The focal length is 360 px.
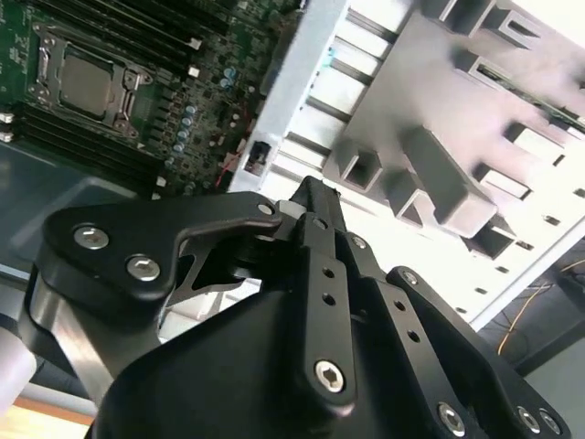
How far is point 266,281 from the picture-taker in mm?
116

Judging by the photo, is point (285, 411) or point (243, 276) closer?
point (285, 411)

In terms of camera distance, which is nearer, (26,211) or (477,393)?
(477,393)

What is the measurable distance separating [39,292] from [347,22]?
0.312 meters

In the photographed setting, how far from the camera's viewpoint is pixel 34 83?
32.6 centimetres

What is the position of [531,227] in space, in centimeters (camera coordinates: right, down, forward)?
(27.5, 1.2, 41.0)

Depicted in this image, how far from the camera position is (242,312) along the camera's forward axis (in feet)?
0.264

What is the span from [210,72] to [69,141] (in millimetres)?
161

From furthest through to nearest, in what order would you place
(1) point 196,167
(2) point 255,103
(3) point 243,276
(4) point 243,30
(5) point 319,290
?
(1) point 196,167, (2) point 255,103, (4) point 243,30, (3) point 243,276, (5) point 319,290

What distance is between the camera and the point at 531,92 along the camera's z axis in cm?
32.5

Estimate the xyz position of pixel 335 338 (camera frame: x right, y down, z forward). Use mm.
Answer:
(9, 25, 75)

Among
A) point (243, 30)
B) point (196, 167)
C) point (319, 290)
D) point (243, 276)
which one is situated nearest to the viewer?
point (319, 290)

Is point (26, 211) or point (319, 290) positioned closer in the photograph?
point (319, 290)

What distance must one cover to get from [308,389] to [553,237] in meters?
0.464

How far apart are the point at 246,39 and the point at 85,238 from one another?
0.273 metres

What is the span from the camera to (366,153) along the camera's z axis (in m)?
0.352

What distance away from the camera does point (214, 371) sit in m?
0.064

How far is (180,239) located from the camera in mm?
87

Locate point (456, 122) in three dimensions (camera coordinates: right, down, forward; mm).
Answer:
(157, -90, 342)

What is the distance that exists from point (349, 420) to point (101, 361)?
1.83 inches

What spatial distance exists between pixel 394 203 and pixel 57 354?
0.329 meters

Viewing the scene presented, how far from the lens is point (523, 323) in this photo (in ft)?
5.289

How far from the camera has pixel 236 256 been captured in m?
0.111
